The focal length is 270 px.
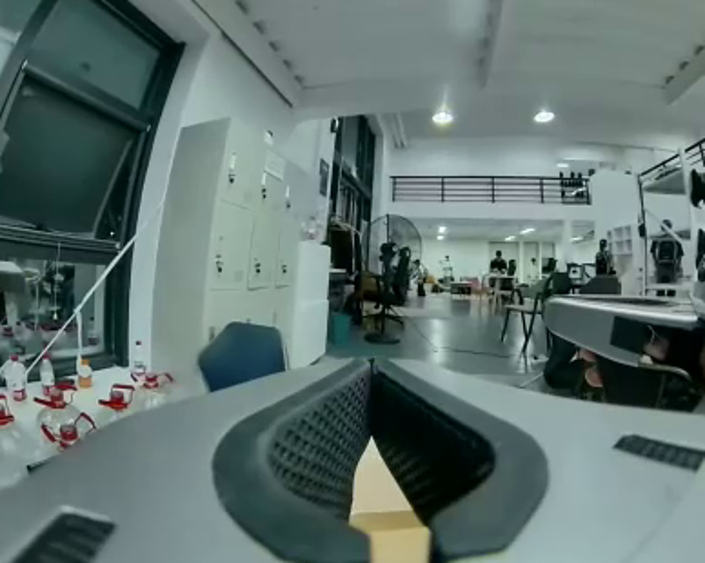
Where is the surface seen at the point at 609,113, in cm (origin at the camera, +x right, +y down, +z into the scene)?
(351.1, -213.5, 236.4)

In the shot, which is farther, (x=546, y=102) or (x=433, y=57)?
(x=546, y=102)

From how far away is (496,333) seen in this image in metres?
4.001

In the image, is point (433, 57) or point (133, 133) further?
point (433, 57)

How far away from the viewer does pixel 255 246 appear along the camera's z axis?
179.7 centimetres

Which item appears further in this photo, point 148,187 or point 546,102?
point 546,102

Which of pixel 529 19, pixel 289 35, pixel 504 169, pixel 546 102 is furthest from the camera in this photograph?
pixel 504 169

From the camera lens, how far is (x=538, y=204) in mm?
4532

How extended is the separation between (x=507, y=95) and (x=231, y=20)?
290.8 centimetres

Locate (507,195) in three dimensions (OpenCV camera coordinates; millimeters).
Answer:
(3049, -1615, 4694)

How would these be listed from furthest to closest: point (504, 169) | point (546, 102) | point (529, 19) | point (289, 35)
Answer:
point (504, 169) > point (546, 102) > point (289, 35) > point (529, 19)

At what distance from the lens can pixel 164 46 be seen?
1.550m

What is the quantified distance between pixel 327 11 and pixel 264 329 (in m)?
2.536

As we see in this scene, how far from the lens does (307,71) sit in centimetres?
252.6

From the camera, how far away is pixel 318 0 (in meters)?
1.529

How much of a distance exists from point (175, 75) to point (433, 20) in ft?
7.328

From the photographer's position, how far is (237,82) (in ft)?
6.487

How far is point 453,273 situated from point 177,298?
485.9 cm

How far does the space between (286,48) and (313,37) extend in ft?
1.122

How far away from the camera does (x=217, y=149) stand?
1395 millimetres

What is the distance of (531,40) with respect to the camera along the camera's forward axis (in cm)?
161.8

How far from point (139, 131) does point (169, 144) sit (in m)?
0.362

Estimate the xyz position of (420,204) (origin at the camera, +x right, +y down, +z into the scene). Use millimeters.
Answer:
(1355, -1517, 5178)
